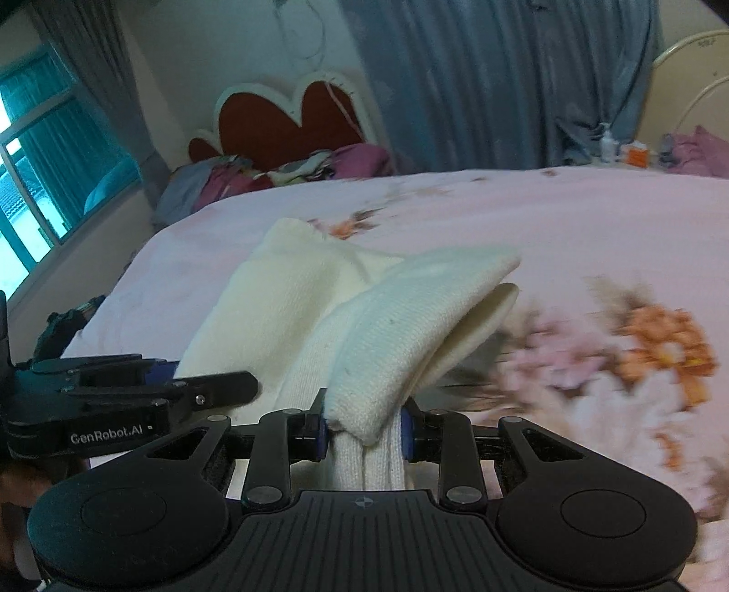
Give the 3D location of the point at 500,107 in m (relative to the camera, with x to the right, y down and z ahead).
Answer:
(0.561, -0.858, 1.131)

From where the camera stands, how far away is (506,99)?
3.585ft

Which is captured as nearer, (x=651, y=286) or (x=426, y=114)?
(x=651, y=286)

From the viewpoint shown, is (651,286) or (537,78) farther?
(537,78)

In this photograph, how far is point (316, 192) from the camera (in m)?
0.549

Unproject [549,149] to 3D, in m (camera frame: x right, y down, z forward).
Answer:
(0.774, -0.694, 1.146)

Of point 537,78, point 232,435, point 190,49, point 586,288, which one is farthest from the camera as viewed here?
point 190,49

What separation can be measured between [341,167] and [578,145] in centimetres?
105.9

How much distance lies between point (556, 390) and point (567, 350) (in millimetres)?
35

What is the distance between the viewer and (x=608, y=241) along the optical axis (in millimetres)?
269

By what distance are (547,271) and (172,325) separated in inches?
17.94

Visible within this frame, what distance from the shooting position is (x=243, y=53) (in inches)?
53.47

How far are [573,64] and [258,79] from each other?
155.8cm

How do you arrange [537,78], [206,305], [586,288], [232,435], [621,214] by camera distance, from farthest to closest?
[537,78]
[206,305]
[621,214]
[586,288]
[232,435]

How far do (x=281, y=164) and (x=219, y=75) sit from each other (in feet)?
2.364

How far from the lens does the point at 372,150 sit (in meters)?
1.503

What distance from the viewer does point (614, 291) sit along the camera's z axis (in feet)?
0.753

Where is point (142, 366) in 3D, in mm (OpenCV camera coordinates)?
(-148, 34, 187)

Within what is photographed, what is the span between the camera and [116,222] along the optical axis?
164.9 cm

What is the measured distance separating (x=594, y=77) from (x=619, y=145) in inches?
11.83

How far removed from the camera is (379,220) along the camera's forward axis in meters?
0.418

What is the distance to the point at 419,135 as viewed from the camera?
137.4 centimetres
